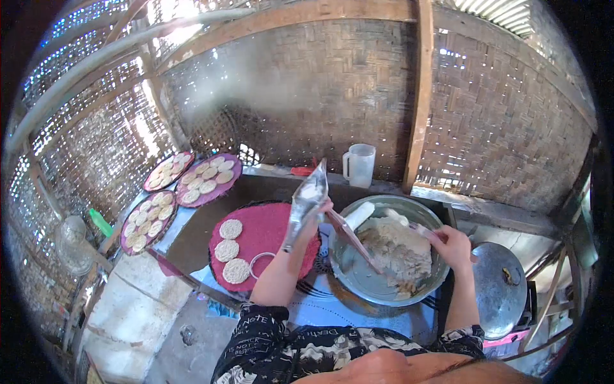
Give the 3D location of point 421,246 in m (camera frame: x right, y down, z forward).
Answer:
(0.405, 0.189, 0.590)

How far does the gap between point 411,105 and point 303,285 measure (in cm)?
77.2

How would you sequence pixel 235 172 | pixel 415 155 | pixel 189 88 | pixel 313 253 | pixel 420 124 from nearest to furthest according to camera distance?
pixel 313 253
pixel 420 124
pixel 415 155
pixel 235 172
pixel 189 88

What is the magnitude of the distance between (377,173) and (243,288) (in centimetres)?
72.3

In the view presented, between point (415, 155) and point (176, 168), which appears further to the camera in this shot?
point (176, 168)

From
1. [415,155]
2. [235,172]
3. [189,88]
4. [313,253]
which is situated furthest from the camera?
[189,88]

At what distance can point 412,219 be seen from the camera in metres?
0.679

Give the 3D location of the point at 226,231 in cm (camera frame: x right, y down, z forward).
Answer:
(-26.8, 12.6, 60.2)

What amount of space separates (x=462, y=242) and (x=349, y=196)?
59.6 centimetres

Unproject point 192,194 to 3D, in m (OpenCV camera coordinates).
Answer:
(-0.481, 0.004, 0.721)

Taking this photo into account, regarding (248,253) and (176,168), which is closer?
(248,253)

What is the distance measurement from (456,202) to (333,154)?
63.6cm

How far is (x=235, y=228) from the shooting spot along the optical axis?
2.003 feet

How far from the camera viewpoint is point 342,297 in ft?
2.003

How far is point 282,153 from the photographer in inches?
39.74

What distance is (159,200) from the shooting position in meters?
0.730

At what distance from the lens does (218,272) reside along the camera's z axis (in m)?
0.496

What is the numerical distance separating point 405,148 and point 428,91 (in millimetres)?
296

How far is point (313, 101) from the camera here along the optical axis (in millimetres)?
728

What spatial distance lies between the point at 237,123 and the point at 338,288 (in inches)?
35.22

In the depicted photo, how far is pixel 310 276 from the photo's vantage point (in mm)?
682

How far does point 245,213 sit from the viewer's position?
2.188 ft

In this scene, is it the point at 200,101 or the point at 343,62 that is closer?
the point at 343,62
